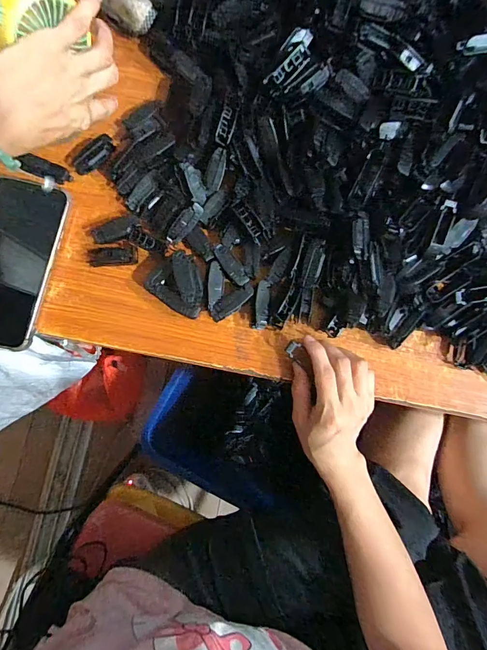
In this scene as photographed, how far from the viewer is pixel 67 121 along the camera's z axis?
0.291 m

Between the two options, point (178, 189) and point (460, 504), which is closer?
point (178, 189)

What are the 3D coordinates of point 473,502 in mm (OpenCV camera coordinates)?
(277, 214, 440)

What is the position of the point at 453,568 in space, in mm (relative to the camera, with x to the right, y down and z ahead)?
(224, 259, 390)

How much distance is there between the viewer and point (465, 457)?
0.460 metres

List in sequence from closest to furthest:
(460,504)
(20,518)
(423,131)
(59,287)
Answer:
(423,131) < (59,287) < (460,504) < (20,518)

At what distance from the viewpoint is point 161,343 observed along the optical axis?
36.8cm

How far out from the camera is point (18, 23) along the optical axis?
0.252 m

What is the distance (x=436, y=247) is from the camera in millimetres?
351

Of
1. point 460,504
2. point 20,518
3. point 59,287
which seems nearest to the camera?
point 59,287

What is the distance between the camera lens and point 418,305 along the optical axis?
359mm

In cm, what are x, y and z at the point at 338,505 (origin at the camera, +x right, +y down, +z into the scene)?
(9.4, 17.7, 36.0)

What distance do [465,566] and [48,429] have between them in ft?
2.861

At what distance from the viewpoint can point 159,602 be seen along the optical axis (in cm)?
37.4

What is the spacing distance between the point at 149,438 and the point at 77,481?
37.9 centimetres

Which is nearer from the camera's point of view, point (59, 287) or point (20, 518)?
point (59, 287)

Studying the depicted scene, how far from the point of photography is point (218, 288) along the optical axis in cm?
36.7

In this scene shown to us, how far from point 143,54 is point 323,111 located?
23.2cm

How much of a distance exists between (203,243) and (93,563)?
0.442m

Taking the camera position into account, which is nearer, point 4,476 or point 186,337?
point 186,337

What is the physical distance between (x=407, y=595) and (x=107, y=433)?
29.64 inches

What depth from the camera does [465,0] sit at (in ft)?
1.023

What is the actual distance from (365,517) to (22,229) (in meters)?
0.528
